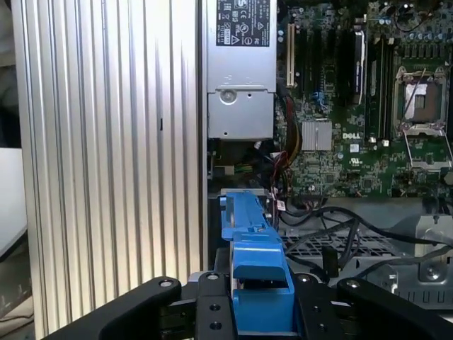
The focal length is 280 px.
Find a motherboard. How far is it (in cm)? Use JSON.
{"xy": [364, 72], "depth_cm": 34.7}
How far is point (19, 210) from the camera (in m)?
0.512
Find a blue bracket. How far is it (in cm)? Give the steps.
Location: (263, 309)
Edges: (232, 266), (285, 258)
Size in pixels = sqrt((285 - 232)^2 + (266 - 258)^2) = 54 px
Physical size: about 2.1 cm
Depth = focal length * physical size / size in pixels = 280 * 2.1 / 54 = 10.9 cm
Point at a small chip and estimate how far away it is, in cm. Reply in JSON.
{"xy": [354, 148], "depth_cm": 42.6}
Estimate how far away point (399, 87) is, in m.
0.417
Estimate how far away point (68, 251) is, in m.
0.476
